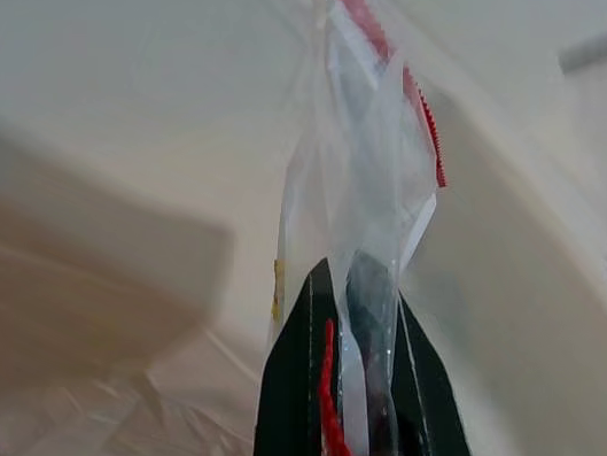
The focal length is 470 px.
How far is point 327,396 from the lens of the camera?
6.8cm

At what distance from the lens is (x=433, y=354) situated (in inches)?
2.98

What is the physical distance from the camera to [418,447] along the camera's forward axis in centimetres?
6.5

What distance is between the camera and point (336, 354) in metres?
0.075

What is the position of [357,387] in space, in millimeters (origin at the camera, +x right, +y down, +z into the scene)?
(8, 25, 73)

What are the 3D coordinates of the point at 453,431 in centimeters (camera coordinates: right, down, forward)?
(2.2, 3.0, 6.9)

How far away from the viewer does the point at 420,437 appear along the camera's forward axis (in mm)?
66

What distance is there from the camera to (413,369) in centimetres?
7.3

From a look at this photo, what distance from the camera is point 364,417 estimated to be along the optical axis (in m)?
0.071

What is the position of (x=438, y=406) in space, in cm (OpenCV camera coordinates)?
(2.0, 2.7, 7.0)

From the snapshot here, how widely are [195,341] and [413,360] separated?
0.262m

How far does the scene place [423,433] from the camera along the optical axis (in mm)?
66

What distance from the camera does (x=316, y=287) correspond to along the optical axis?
81 mm
